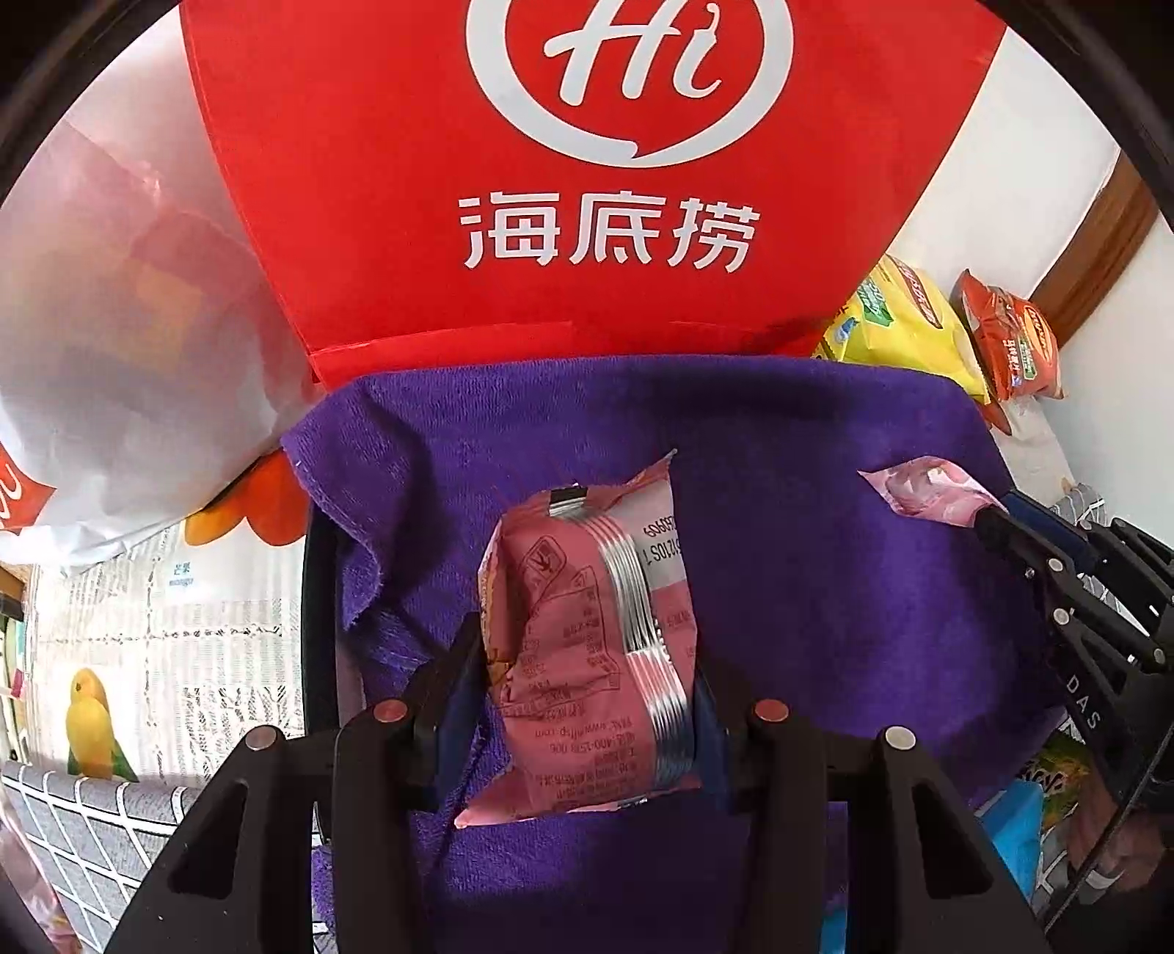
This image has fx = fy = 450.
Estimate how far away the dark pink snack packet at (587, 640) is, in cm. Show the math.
Physical size ≈ 4.6 cm
Opposite edges: (483, 641), (697, 640)
Apparent size = √((697 − 483)² + (641 − 640)²) = 214 px
Depth = focal length × physical size / apparent size = 450 × 4.6 / 214 = 9.7 cm
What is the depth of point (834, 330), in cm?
19.3
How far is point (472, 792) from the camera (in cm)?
11.9
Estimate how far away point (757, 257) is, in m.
0.131
